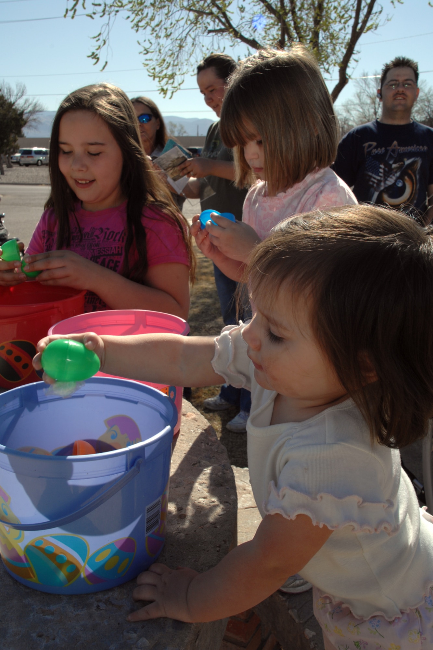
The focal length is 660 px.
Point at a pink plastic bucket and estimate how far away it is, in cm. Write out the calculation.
Pixel: (127, 329)
Endpoints: (74, 316), (182, 390)
Size in pixels = sqrt((182 - 74)^2 + (390 - 316)^2) = 131 px
Physical size ≈ 18.2 cm
Depth = focal length * physical size / size in pixels = 660 * 18.2 / 131 = 91.7 cm
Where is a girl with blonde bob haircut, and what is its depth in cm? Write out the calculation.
Pixel: (275, 151)
Endpoints: (238, 280), (300, 46)
Size in pixels = sqrt((300 - 238)^2 + (280 - 46)^2) = 242 px
Physical size ≈ 36.7 cm
Depth = focal length * physical size / size in pixels = 660 * 36.7 / 242 = 100.1 cm
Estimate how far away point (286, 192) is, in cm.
104.0
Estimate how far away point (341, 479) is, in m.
0.640
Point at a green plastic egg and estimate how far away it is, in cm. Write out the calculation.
Pixel: (69, 360)
Endpoints: (42, 356), (99, 366)
Size in pixels = sqrt((99 - 42)^2 + (366 - 356)^2) = 58 px
Physical size ≈ 6.1 cm
Depth = focal length * physical size / size in pixels = 660 * 6.1 / 58 = 69.4 cm
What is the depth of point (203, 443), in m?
0.933
